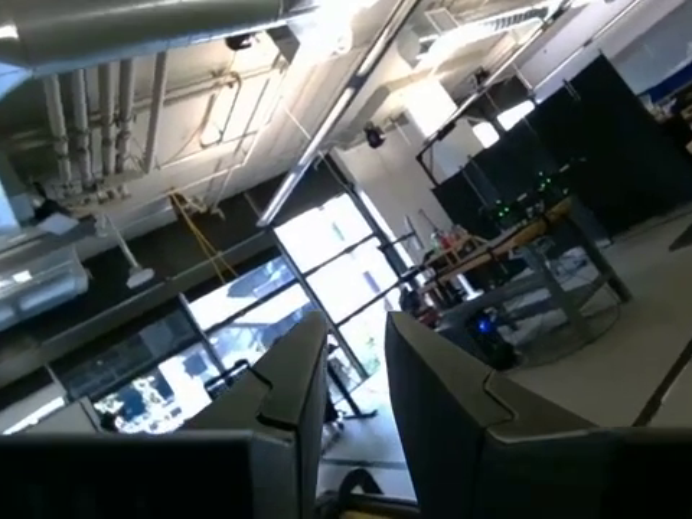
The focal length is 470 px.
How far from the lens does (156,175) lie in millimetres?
4061

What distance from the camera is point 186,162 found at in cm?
414.7

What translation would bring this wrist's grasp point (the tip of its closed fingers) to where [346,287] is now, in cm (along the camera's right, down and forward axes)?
(-0.5, 29.2, 510.4)

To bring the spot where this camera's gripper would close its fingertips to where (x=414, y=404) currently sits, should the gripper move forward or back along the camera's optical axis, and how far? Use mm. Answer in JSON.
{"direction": "back", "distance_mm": 24}

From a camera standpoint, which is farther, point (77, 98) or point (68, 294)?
point (68, 294)

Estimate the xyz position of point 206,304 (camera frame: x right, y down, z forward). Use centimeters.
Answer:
(-147.5, 48.0, 489.8)

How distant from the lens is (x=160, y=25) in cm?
208.9

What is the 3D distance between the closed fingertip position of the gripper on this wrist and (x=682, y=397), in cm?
237.2

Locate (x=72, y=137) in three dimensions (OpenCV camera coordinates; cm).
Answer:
(-186.6, -83.2, 308.9)

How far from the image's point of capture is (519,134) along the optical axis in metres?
4.718

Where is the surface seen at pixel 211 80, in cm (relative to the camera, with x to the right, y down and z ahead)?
(-102.0, -135.4, 348.3)

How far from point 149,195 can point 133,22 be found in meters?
2.491

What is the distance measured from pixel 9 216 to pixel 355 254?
3.293 metres

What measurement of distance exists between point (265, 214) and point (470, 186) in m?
2.216

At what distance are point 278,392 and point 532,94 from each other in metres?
5.713

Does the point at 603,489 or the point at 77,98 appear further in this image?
the point at 77,98

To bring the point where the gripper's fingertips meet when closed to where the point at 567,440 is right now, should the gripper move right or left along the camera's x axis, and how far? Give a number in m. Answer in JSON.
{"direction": "right", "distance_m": 0.017}

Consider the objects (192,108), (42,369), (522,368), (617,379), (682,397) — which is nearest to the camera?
(682,397)

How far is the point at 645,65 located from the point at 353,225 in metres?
3.152

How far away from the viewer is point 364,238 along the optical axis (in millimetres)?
5362

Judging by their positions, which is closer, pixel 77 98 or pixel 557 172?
pixel 77 98

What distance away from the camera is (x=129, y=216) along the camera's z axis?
176.19 inches

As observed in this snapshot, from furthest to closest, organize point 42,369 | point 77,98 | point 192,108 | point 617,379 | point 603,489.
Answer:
1. point 42,369
2. point 192,108
3. point 77,98
4. point 617,379
5. point 603,489

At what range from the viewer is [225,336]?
15.906ft

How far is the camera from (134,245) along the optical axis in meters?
4.921

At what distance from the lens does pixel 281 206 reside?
5321mm

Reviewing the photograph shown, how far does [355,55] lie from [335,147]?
1.336 m
